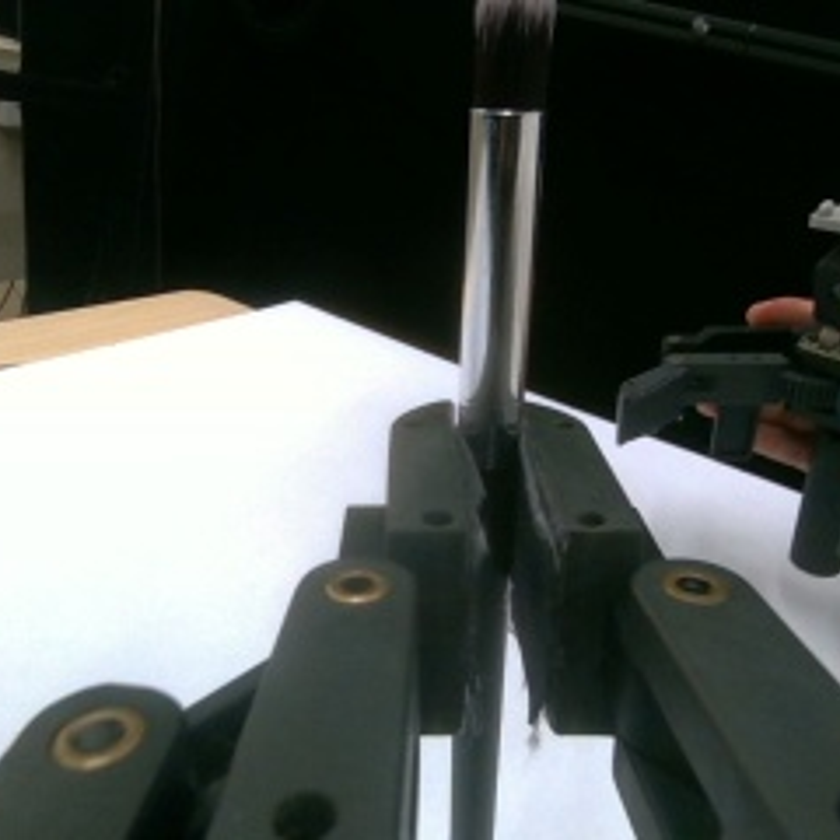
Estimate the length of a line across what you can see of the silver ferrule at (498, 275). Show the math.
Physical span ≈ 4.1 cm
Edges: (489, 467), (506, 114)
Span in the image = √((506 − 489)² + (467 − 114)²) = 353 px
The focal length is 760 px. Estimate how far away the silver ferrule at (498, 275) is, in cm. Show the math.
Distance from the camera = focal length × physical span / span in the image = 760 × 4.1 / 353 = 8.8 cm
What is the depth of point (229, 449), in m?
0.393
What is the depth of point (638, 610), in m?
0.067
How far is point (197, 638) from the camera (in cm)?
26.6
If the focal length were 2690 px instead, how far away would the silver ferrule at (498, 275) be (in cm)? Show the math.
Distance from the camera = focal length × physical span / span in the image = 2690 × 4.1 / 353 = 31.2 cm
